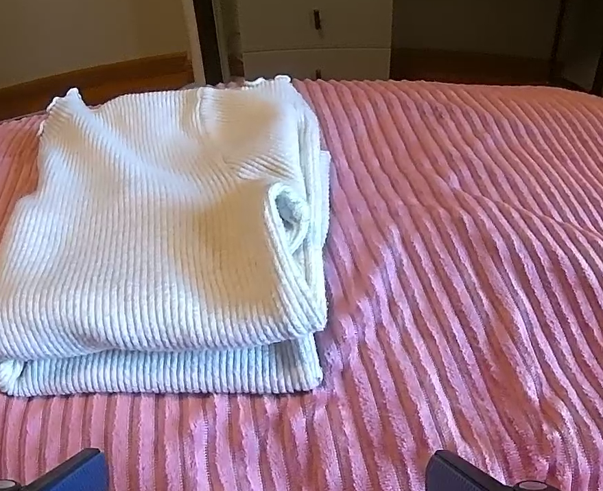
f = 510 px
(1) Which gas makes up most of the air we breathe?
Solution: Nitrogen
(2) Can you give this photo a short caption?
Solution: Folded white ribbed garment on pink bedding
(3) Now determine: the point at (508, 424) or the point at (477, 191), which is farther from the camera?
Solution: point at (477, 191)
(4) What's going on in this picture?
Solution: A folded white ribbed garment is lying on a pink ribbed blanket, with a pale piece of drawer furniture in the background and two gripper tips at the bottom edge.
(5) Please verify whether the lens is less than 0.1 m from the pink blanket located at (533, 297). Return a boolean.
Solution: False
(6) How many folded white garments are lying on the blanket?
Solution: One
